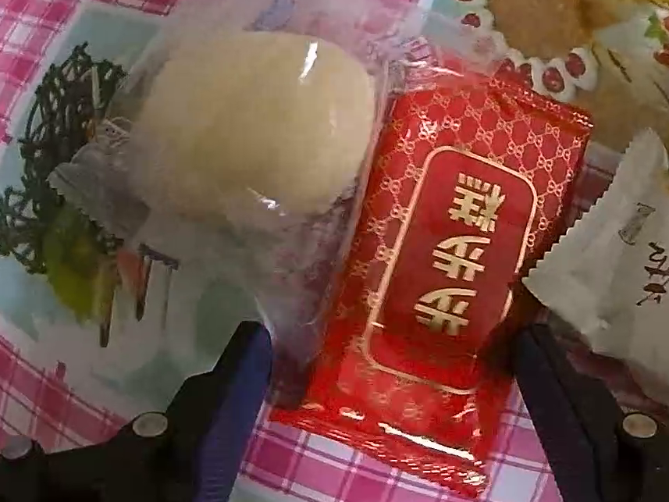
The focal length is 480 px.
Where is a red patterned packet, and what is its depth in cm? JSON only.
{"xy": [476, 161], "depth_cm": 12.2}
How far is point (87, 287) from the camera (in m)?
0.119
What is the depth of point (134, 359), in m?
0.116
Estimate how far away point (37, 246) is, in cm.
12.1
